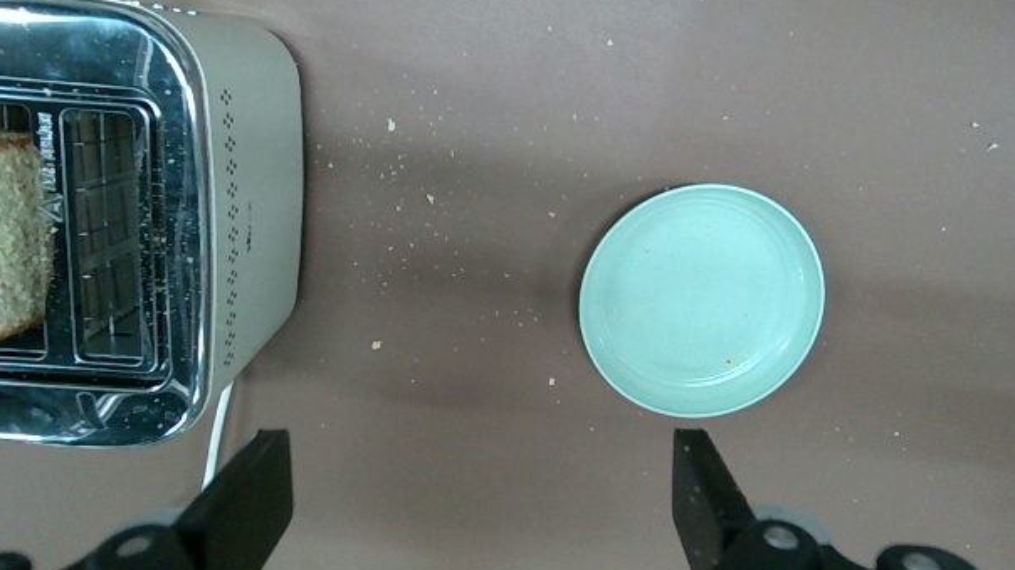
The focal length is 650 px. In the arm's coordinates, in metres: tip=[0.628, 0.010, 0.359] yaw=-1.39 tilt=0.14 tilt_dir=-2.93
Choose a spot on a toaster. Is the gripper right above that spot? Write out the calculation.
Toaster: at (236, 226)
Spot straight below the gripper: (509, 172)
Offset right in the image ≈ -0.158 m
Offset up in the image ≈ -0.001 m
Image right, in the arm's axes = (cos(yaw), sin(yaw)) = (cos(-1.39), sin(-1.39)) = (0.180, -0.984)
Image up, in the arm's axes = (-sin(yaw), cos(yaw)) = (0.984, 0.180)
Move = offset right × image right + offset up × image up = -0.158 × (0.180, -0.984) + (-0.001) × (0.984, 0.180) = (-0.029, 0.155) m
Target = tip + move = (0.628, 0.010) + (-0.029, 0.155) = (0.599, 0.165) m
Length of the move = √((-0.029)² + 0.155²) = 0.158 m
Lined up (within 0.02 m)? 0.158 ≥ 0.02, so no
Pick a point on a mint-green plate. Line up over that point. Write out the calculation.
Mint-green plate: at (699, 300)
Spot straight below the gripper: (509, 172)
Offset right in the image ≈ 0.155 m
Offset up in the image ≈ -0.110 m
Image right, in the arm's axes = (cos(yaw), sin(yaw)) = (cos(-1.39), sin(-1.39)) = (0.180, -0.984)
Image up, in the arm's axes = (-sin(yaw), cos(yaw)) = (0.984, 0.180)
Move = offset right × image right + offset up × image up = 0.155 × (0.180, -0.984) + (-0.110) × (0.984, 0.180) = (-0.080, -0.172) m
Target = tip + move = (0.628, 0.010) + (-0.080, -0.172) = (0.548, -0.162) m
Length of the move = √((-0.080)² + (-0.172)²) = 0.190 m
Lined up before moving (within 0.02 m)? 0.190 ≥ 0.02, so no
